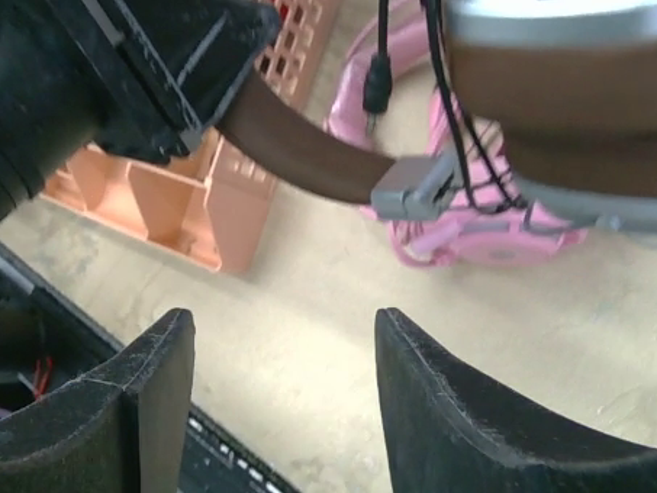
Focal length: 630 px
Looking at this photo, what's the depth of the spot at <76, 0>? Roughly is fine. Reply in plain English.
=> The spot at <76, 0> sits about 19 centimeters away.
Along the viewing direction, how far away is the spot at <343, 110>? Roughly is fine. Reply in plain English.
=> Looks like 47 centimeters.
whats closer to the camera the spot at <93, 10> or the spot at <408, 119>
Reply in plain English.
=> That would be the spot at <93, 10>.
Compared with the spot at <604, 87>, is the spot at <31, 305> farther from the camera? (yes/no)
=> Yes.
